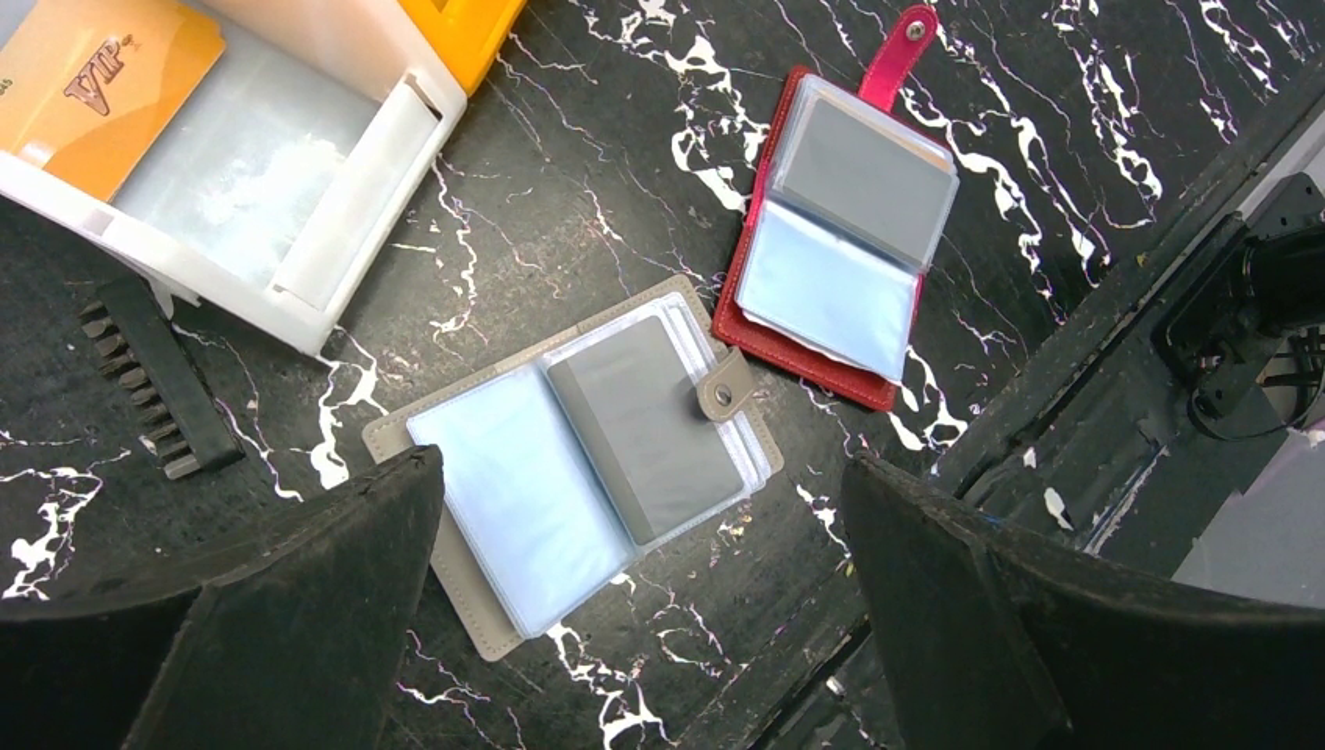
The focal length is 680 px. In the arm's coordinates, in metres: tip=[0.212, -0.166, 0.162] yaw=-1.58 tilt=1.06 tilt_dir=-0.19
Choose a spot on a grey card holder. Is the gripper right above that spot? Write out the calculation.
Grey card holder: pixel (553, 428)
Spot straight below the gripper: (541, 471)
Error right in the image: about 0.006 m
Error up in the image: about 0.018 m
Image right, in the arm's axes = (cos(yaw), sin(yaw)) = (cos(-1.58), sin(-1.58)) = (-0.009, -1.000)
Image up, in the arm's axes = (-sin(yaw), cos(yaw)) = (1.000, -0.009)
Move = error right * image right + error up * image up = 0.006 * (-0.009, -1.000) + 0.018 * (1.000, -0.009) = (0.018, -0.006) m
Target = tip + move = (0.212, -0.166) + (0.018, -0.006) = (0.230, -0.172) m
Distance to move = sqrt(0.018^2 + (-0.006)^2) = 0.019 m
Lined up (within 0.02 m)? 0.019 < 0.02, so yes
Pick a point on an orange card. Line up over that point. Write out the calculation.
Orange card: pixel (103, 61)
Spot straight below the gripper: (541, 471)
Error right in the image: about -0.168 m
Error up in the image: about 0.151 m
Image right, in the arm's axes = (cos(yaw), sin(yaw)) = (cos(-1.58), sin(-1.58)) = (-0.009, -1.000)
Image up, in the arm's axes = (-sin(yaw), cos(yaw)) = (1.000, -0.009)
Move = error right * image right + error up * image up = -0.168 * (-0.009, -1.000) + 0.151 * (1.000, -0.009) = (0.153, 0.167) m
Target = tip + move = (0.212, -0.166) + (0.153, 0.167) = (0.365, 0.001) m
Distance to move = sqrt(0.153^2 + 0.167^2) = 0.226 m
Lined up before moving (within 0.02 m)? 0.226 >= 0.02, so no
